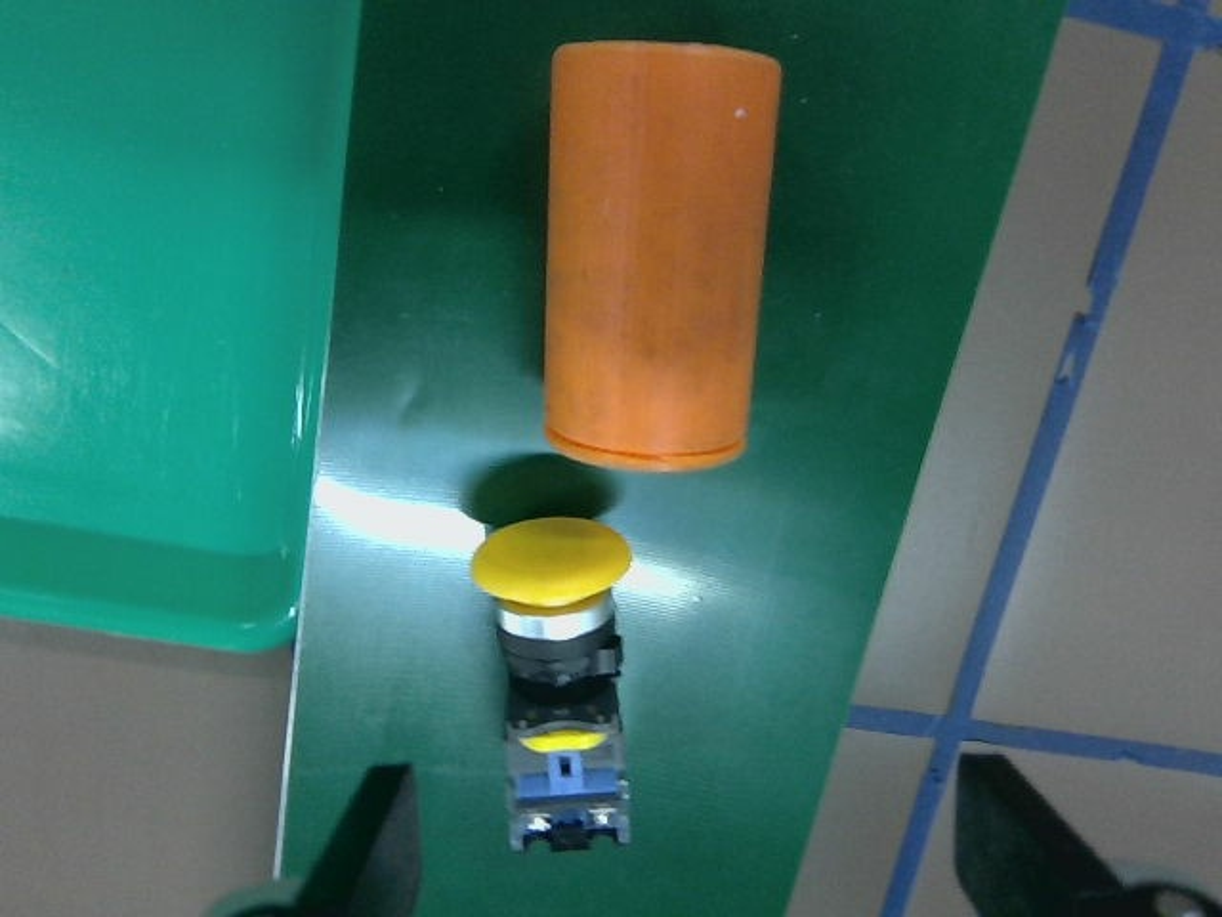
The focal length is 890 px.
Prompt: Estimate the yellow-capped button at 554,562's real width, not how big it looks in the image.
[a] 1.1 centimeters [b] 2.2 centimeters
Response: b

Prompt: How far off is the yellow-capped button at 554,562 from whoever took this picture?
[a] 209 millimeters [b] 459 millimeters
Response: a

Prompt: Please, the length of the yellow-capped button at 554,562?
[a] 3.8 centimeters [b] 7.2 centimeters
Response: a

